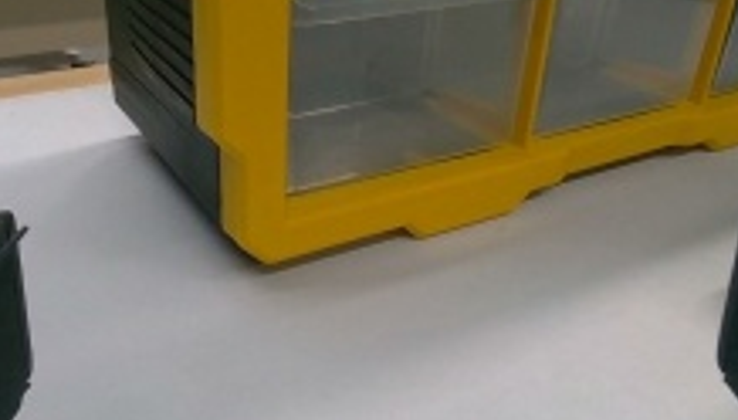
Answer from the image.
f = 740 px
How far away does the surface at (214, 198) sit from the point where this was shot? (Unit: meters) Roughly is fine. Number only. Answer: 0.26
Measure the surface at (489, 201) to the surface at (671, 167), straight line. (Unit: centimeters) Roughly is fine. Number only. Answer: 12
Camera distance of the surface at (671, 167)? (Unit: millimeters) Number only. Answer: 371
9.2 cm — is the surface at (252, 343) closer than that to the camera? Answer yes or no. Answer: No
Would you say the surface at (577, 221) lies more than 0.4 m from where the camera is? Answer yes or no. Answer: No
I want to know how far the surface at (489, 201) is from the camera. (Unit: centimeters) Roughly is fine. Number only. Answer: 31
